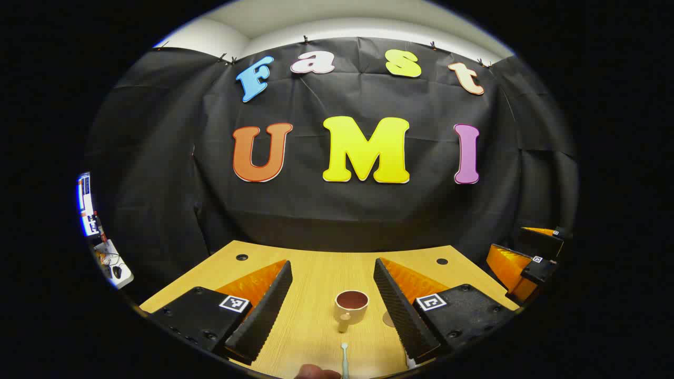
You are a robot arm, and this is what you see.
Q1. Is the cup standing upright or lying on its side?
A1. The cup is standing upright.

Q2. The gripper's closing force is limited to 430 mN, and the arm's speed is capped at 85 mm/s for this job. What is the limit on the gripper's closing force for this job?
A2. 430 mN

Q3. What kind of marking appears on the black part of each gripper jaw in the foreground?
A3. Each has a square black-and-white fiducial marker on it.

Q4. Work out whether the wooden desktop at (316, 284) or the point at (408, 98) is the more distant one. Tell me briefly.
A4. The point at (408, 98) is the more distant one.

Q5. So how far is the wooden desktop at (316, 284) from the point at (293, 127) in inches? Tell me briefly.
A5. That's roughly 26.2 inches.

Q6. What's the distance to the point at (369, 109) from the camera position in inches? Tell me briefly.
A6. 23.4 inches, roughly.

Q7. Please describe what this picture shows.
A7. A fisheye view shows two gripper jaws with orange inner surfaces over a wooden table holding a cup, with colourful letters spelling "Fast UMI" on a black cloth backdrop behind it.

